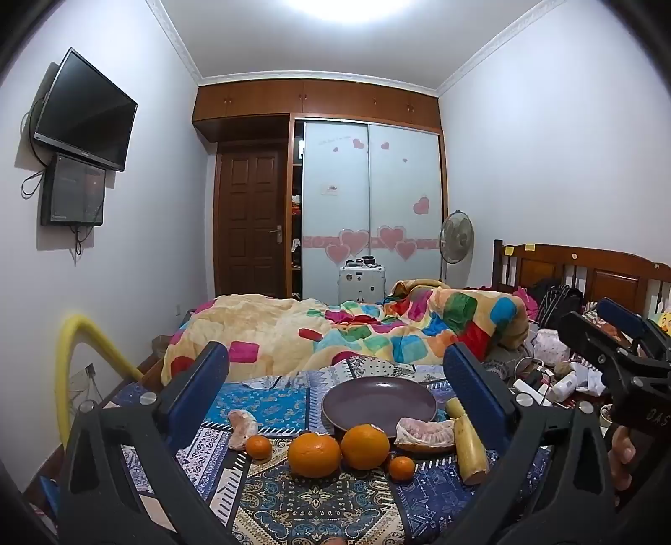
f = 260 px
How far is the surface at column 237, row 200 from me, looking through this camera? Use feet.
8.8 ft
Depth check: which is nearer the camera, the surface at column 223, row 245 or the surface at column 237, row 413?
the surface at column 237, row 413
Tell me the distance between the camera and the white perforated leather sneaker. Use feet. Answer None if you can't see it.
None
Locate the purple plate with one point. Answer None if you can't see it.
column 380, row 403
